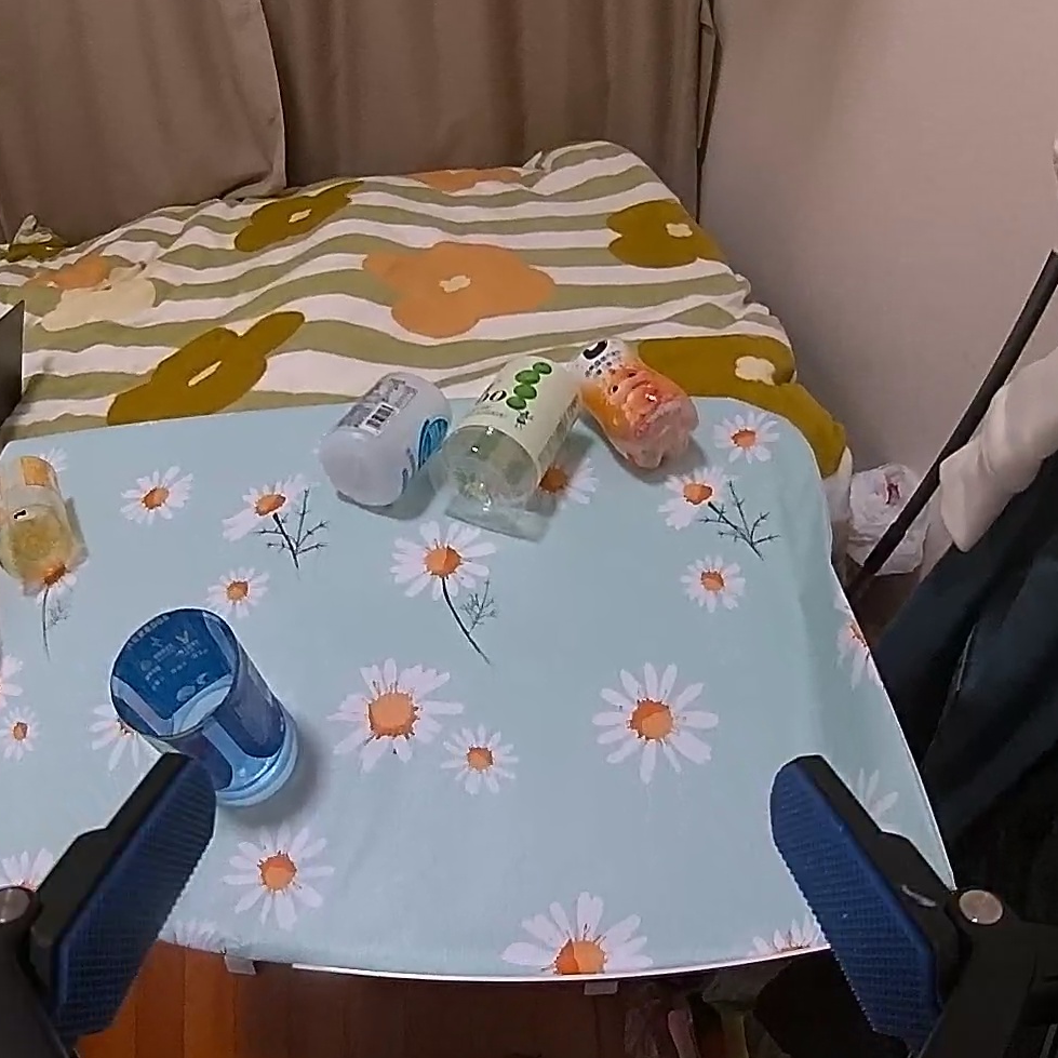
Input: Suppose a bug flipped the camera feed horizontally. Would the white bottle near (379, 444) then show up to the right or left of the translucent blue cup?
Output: left
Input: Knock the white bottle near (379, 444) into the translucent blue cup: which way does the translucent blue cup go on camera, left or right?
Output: left
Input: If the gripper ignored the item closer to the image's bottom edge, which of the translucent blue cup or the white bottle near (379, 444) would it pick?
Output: the white bottle
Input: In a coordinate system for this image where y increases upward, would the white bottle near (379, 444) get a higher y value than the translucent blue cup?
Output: yes
